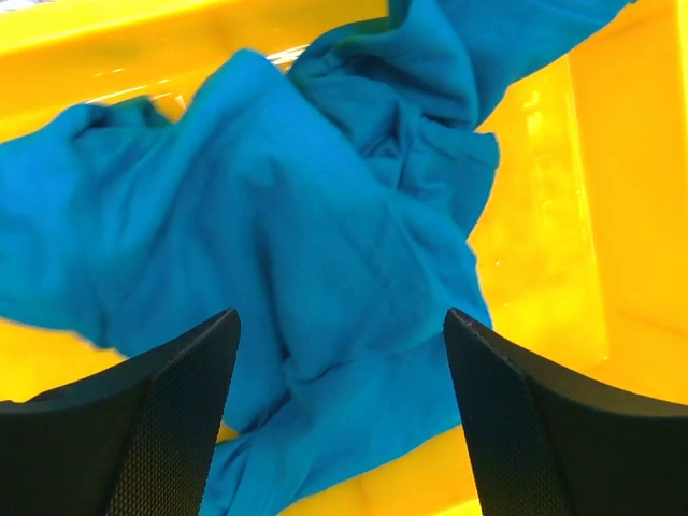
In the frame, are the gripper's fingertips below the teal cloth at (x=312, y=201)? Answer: Yes.
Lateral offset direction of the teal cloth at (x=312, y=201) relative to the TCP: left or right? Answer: Left, no doubt.
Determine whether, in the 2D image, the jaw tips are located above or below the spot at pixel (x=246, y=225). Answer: In the 2D image, the jaw tips are below the spot at pixel (x=246, y=225).
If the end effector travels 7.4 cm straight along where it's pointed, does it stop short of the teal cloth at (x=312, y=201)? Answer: no
